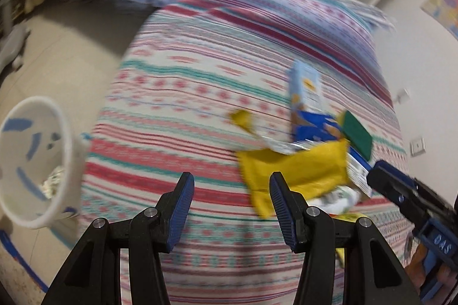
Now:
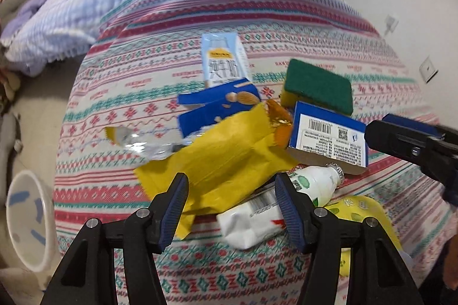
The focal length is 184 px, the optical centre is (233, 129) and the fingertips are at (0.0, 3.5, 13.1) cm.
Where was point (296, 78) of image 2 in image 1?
[347, 125]
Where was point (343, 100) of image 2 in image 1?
[366, 150]
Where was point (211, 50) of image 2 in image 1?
[304, 79]
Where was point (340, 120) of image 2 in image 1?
[362, 163]
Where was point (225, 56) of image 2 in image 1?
[311, 88]
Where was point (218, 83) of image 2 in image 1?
[312, 111]
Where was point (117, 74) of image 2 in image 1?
[205, 49]
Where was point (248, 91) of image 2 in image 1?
[336, 128]
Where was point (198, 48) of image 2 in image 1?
[283, 65]
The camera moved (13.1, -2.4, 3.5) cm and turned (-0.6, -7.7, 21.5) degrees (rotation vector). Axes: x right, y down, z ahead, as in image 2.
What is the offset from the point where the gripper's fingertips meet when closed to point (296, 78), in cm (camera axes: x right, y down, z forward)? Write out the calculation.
Match in image 1: (347, 125)
Lens distortion: too large to triangulate
Depth ≈ 19.4 cm
Right of the camera ≈ 7.1 cm
Down from the camera ≈ -5.7 cm
Offset = (right, down, depth) − fingertips = (7.1, -5.7, 19.4) − (0.0, 3.5, 13.1) = (7.1, -9.2, 6.3) cm
Is that point where the fingertips would close? no
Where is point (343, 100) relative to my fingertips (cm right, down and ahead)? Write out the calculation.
Match in image 1: (366, 150)
Lens distortion: too large to triangulate
Depth ≈ 18.4 cm
Right of the camera ≈ 12.8 cm
Down from the camera ≈ -3.4 cm
Offset = (right, down, depth) − fingertips = (12.8, -3.4, 18.4) − (0.0, 3.5, 13.1) = (12.8, -6.9, 5.3) cm
Is that point where the fingertips would close? no
